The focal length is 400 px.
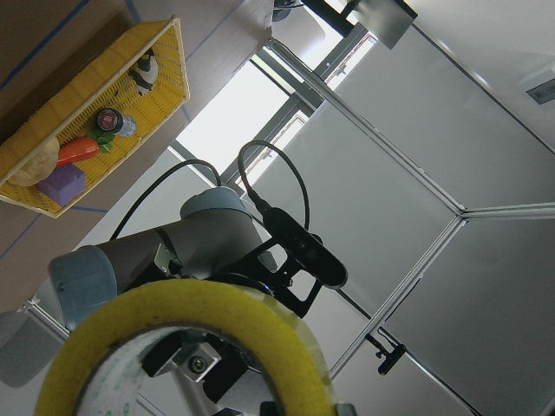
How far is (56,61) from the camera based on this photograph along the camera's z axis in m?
0.590

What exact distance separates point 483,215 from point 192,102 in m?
0.972

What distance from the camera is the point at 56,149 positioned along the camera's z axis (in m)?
0.665

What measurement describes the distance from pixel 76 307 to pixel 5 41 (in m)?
0.349

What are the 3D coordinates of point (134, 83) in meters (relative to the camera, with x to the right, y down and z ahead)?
(-0.288, -0.255, 0.812)

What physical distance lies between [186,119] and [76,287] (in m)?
0.974

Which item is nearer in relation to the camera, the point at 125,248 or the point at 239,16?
the point at 125,248

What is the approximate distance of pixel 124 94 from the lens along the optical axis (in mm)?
811

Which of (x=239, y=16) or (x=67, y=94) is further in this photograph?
(x=239, y=16)

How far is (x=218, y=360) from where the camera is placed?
0.221m

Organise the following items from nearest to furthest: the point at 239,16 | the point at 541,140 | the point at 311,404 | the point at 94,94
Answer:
the point at 311,404, the point at 94,94, the point at 239,16, the point at 541,140

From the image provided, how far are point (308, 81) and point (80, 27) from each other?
879mm

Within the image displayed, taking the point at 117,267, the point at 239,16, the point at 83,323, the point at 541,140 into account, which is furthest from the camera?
the point at 541,140

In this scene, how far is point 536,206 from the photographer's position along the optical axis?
108.5cm

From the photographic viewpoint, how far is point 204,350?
0.195 metres

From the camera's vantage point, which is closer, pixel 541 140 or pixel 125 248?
pixel 125 248

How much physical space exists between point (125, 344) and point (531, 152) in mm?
3205

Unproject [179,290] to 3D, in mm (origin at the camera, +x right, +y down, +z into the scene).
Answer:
(-33, 27, 134)

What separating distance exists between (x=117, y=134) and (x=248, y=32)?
0.521 metres

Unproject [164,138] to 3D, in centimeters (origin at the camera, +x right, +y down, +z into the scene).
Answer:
(-34.9, -22.1, 124.2)

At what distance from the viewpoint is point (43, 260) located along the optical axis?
3.786 ft

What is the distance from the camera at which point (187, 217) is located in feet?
1.470

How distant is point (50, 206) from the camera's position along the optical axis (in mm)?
804
